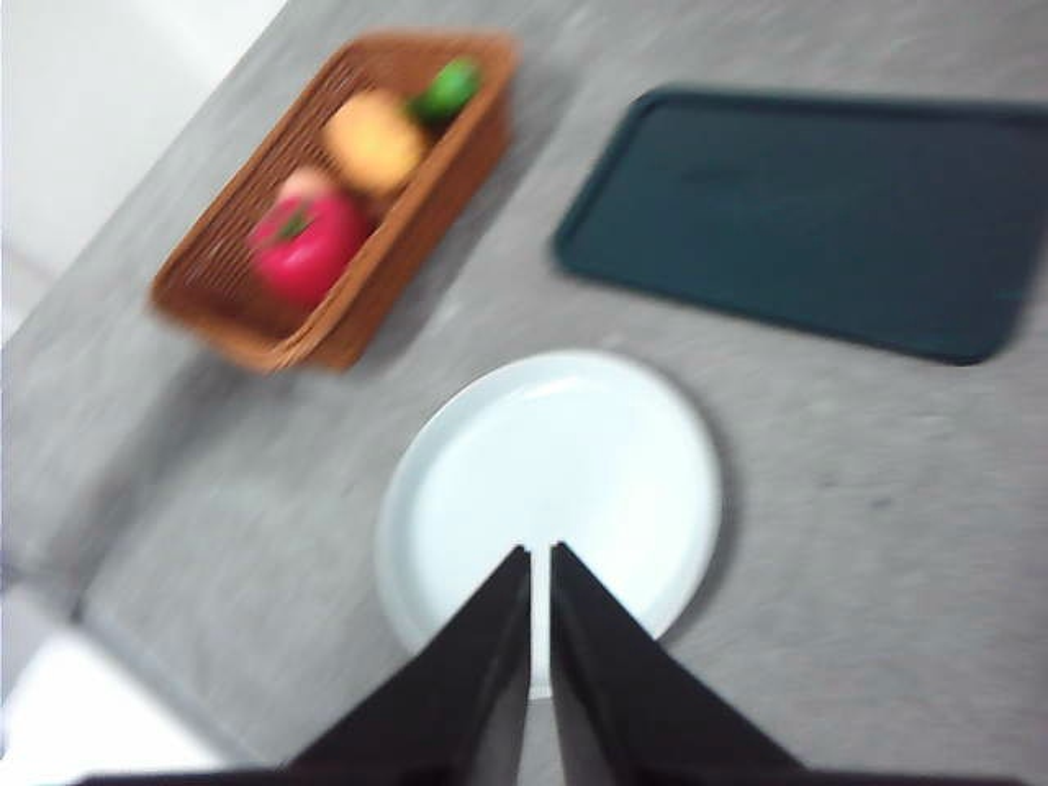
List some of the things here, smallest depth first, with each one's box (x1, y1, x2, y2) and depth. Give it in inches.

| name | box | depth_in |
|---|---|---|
| dark green tray | [553, 88, 1048, 364] | 15.3 |
| white plate | [377, 350, 720, 698] | 15.6 |
| green pepper | [408, 57, 480, 124] | 20.0 |
| brown basket | [151, 31, 516, 372] | 22.5 |

